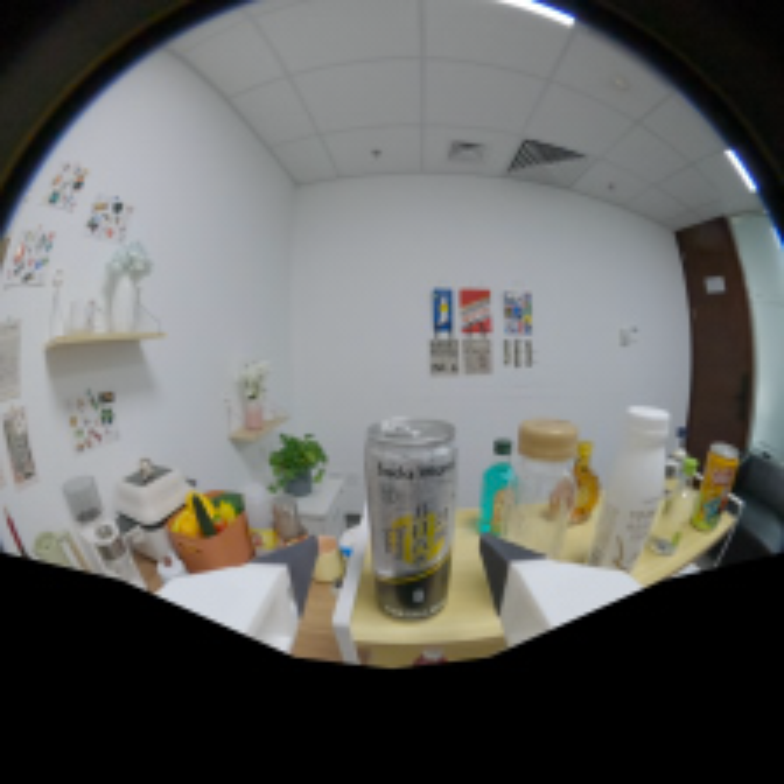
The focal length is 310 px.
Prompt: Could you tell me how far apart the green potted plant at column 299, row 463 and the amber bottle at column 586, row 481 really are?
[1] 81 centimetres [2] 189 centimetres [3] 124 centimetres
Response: [3] 124 centimetres

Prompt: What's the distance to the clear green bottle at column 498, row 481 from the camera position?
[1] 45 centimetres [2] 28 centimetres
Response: [2] 28 centimetres

